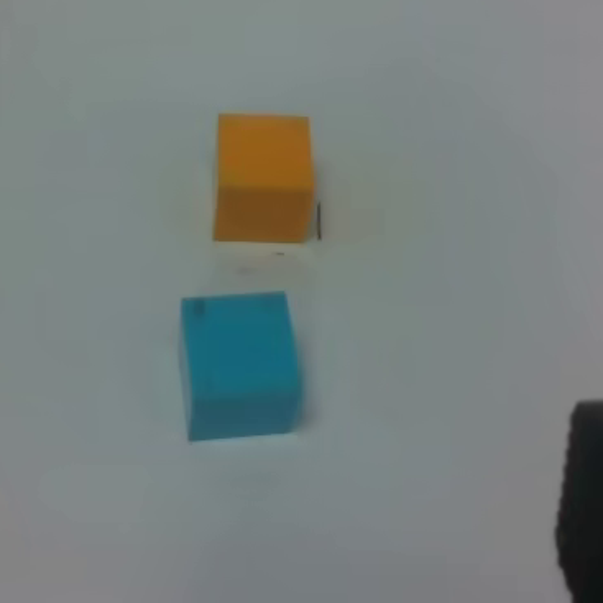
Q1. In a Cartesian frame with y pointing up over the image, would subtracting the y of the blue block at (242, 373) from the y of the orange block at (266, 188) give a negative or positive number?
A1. positive

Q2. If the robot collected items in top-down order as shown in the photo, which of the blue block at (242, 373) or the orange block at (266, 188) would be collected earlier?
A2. the orange block

